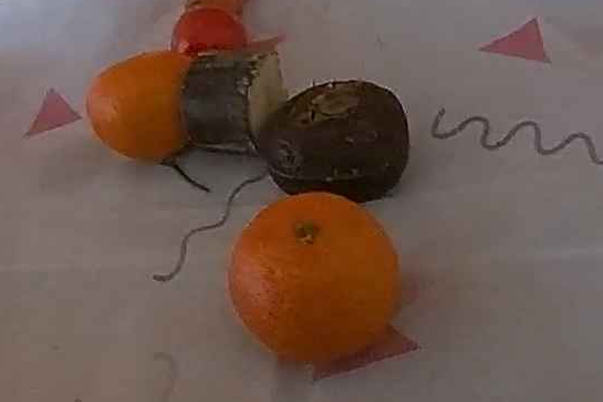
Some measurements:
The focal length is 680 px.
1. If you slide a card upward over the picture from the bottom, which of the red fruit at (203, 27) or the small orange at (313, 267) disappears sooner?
the small orange
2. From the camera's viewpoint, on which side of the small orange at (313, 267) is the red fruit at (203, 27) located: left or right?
left
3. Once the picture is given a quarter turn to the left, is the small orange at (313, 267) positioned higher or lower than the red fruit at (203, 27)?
higher
